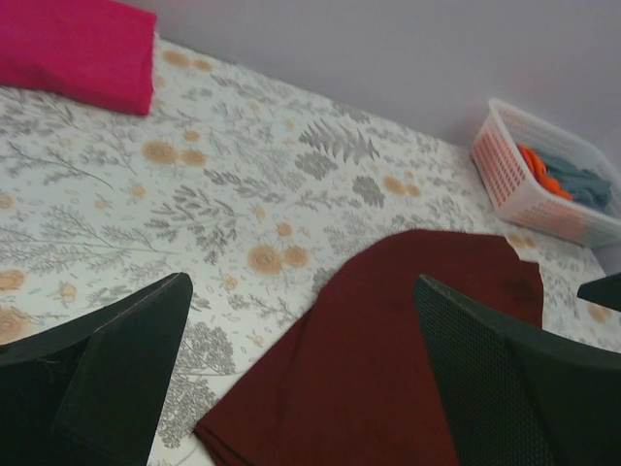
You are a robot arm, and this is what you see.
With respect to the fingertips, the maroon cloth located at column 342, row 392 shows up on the right side of the frame.
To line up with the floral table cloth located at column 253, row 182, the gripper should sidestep left.
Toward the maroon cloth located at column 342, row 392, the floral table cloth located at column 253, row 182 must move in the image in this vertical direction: down.
